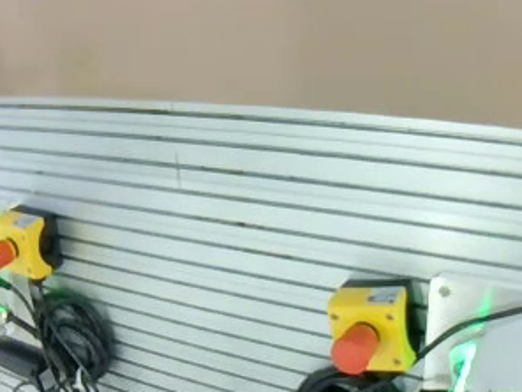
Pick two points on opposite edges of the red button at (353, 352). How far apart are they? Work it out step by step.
Actual size ≈ 4.9 cm
Edge pixels: (338, 368), (375, 331)
Size in pixels = √((375 − 338)² + (368 − 331)²) = 52 px
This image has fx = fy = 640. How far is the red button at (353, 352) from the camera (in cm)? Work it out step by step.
Distance = focal length × actual size / size in pixels = 640 × 4.9 / 52 = 60.3 cm
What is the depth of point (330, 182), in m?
0.626
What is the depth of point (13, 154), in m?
0.814
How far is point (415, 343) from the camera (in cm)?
63.9
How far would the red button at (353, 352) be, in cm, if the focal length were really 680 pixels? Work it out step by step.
Distance = focal length × actual size / size in pixels = 680 × 4.9 / 52 = 64.1 cm
